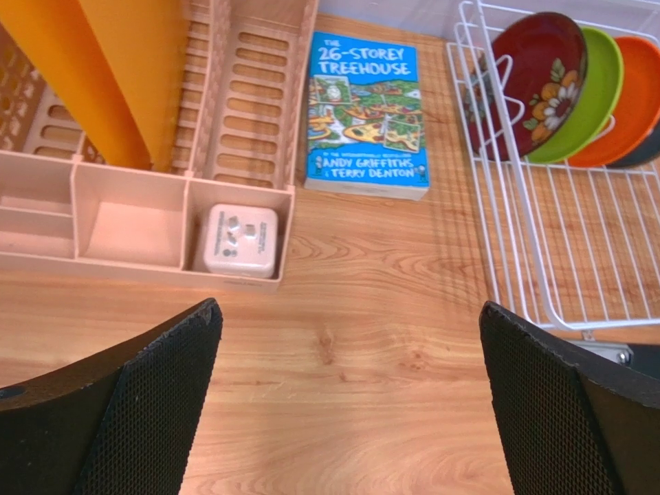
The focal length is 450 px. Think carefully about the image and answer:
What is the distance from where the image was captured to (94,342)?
38.0 centimetres

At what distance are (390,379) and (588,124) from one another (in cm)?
32.6

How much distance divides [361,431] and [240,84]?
38.2cm

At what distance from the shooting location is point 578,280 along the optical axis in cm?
50.6

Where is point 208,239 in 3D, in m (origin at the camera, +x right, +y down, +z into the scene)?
(-0.098, -0.006, 0.368)

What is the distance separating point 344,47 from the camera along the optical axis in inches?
20.63

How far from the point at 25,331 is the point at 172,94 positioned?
244 millimetres

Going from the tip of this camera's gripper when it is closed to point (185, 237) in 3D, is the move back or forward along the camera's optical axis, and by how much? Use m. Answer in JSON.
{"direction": "forward", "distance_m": 0.219}

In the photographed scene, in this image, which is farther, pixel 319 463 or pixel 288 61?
pixel 288 61

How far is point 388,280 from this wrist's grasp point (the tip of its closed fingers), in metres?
0.312

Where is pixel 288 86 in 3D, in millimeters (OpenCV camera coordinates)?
(-46, -180, 504)

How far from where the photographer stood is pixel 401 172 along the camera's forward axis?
472 mm

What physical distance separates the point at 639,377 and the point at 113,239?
1.288 ft

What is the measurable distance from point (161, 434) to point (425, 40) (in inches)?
23.80

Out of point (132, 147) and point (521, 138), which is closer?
point (132, 147)

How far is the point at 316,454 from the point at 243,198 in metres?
0.228

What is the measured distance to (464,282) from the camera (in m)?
0.474

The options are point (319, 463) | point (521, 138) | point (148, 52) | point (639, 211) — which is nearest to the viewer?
point (148, 52)

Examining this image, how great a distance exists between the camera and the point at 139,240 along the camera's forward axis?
1.288 feet

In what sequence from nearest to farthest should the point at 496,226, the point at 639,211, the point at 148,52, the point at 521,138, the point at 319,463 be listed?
the point at 148,52 → the point at 319,463 → the point at 521,138 → the point at 496,226 → the point at 639,211

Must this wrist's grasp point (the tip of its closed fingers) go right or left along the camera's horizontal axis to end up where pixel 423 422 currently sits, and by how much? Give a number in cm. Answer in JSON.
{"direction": "right", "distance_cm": 8.1}

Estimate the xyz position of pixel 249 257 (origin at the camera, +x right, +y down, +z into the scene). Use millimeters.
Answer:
(-66, 8, 369)

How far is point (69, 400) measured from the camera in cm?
7.1

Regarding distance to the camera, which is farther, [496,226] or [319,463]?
[496,226]

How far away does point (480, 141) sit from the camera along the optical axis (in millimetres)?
518

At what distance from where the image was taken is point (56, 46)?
24.2cm

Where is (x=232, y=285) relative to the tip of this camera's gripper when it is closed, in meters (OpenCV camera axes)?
(-0.093, 0.014, 0.256)
